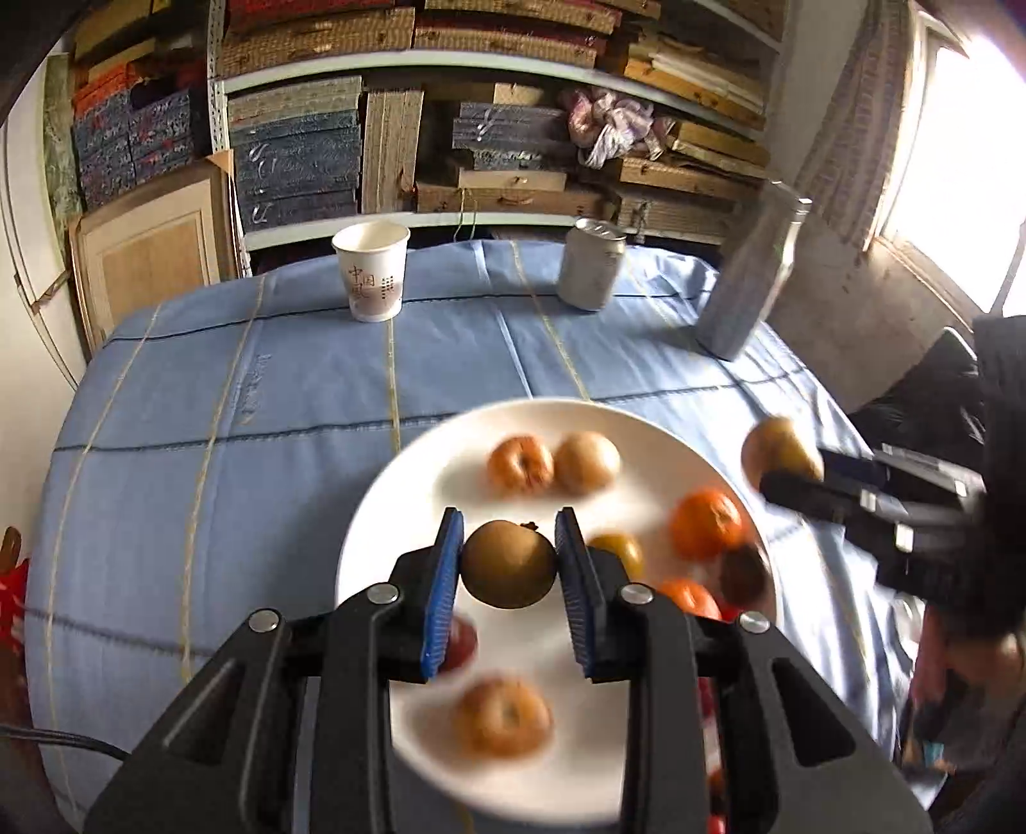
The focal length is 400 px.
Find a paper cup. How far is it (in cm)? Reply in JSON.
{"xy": [379, 265], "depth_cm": 31.3}
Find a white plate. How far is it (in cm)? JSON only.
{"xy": [539, 638], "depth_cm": 19.0}
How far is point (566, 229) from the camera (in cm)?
123.3
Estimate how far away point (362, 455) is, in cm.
26.2
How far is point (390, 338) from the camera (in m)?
0.348
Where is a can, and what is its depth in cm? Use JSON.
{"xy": [596, 244], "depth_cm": 35.9}
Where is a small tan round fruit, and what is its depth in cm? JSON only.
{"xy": [585, 459], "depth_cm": 24.0}
